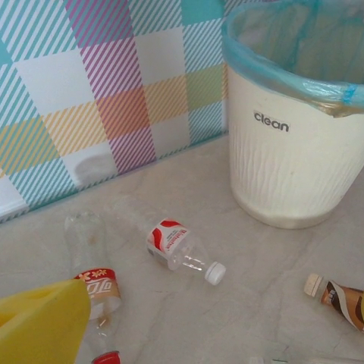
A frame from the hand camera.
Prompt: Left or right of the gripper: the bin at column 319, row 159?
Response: right

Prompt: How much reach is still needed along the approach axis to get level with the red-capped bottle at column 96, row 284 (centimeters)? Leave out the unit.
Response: 22.8

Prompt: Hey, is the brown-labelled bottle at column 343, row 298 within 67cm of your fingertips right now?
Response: Yep

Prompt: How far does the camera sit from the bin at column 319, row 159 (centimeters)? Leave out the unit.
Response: 37.7

